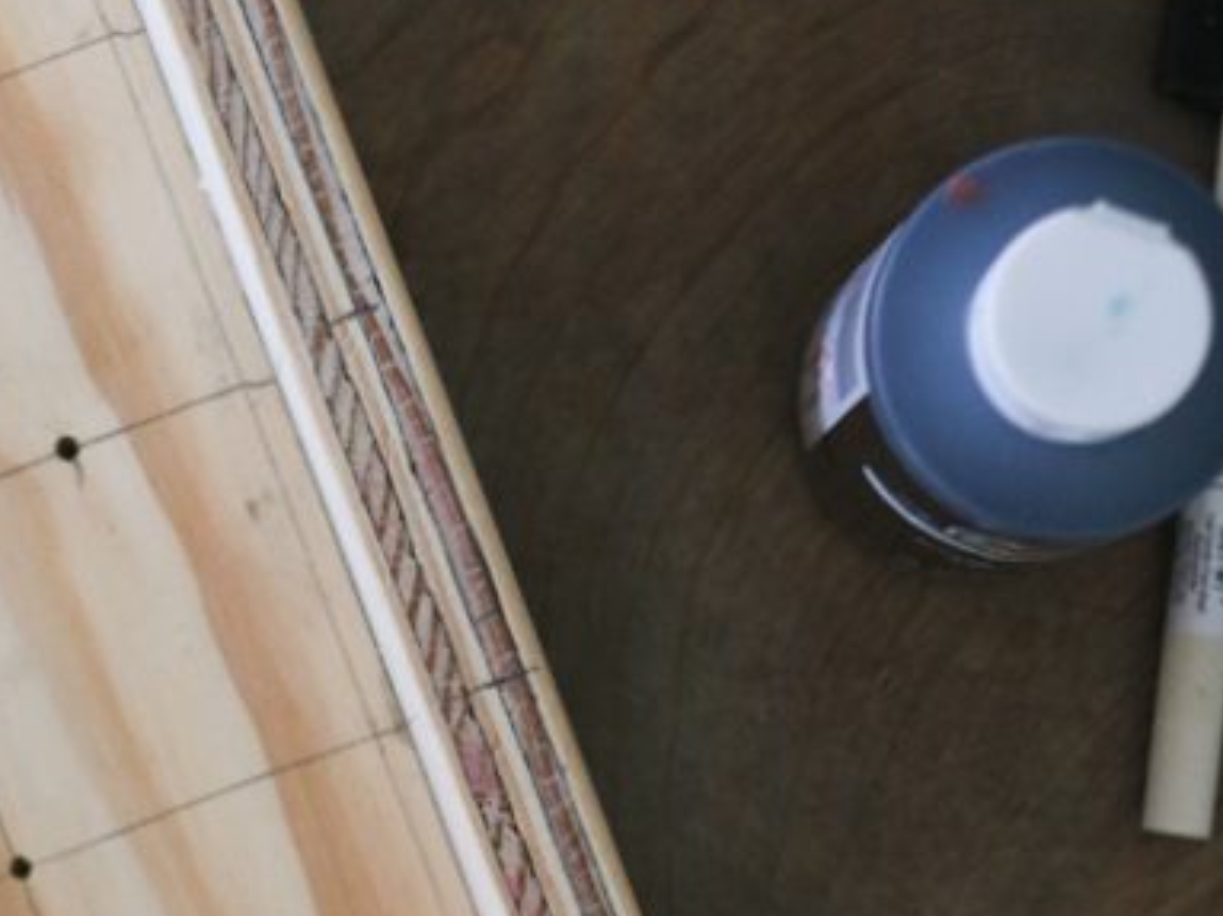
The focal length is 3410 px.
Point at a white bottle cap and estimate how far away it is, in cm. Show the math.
Location: (1090, 327)
Endpoints: (988, 400), (1189, 253)
Size in the image = sqrt((1189 - 988)**2 + (400 - 253)**2) = 249 px
True size ~ 3.4 cm
Distance = focal length * true size / size in the image = 3410 * 3.4 / 249 = 46.6 cm
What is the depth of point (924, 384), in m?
0.483
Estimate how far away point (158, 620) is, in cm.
47.9
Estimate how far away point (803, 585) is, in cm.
54.4
